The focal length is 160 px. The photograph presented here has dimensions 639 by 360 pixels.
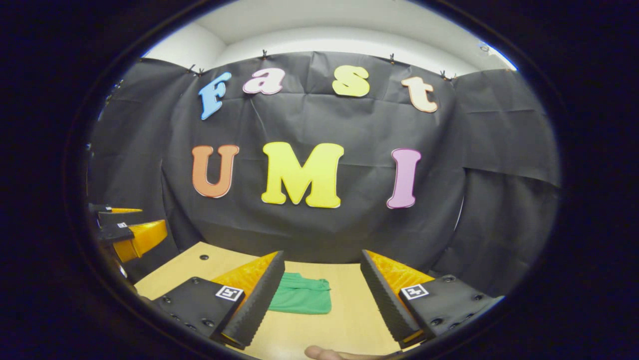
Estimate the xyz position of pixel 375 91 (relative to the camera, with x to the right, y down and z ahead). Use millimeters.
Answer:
(288, -558, 681)

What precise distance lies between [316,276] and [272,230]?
323 millimetres

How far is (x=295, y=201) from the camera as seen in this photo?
2.289 ft

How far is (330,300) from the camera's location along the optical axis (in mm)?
460

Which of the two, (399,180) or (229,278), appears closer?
(229,278)

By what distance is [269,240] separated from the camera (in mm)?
712

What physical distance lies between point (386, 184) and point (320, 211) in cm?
32.6

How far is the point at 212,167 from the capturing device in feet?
2.236

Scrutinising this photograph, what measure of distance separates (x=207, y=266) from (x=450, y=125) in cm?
155.8

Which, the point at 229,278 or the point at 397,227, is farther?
the point at 397,227

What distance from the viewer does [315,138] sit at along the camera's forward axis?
2.257 ft

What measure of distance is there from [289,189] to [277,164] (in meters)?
0.137

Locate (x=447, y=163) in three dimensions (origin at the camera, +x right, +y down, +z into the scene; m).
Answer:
(0.682, -0.130, 0.661)

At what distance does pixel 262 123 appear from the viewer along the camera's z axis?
0.688 metres

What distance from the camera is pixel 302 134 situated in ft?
2.258

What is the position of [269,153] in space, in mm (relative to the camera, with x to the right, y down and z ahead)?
(-233, -161, 692)

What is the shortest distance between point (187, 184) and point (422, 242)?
1371 millimetres

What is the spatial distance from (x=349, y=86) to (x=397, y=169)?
548mm

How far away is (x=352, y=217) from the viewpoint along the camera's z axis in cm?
69.4

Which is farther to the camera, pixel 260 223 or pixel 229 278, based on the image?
pixel 260 223

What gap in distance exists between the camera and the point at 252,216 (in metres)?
0.700
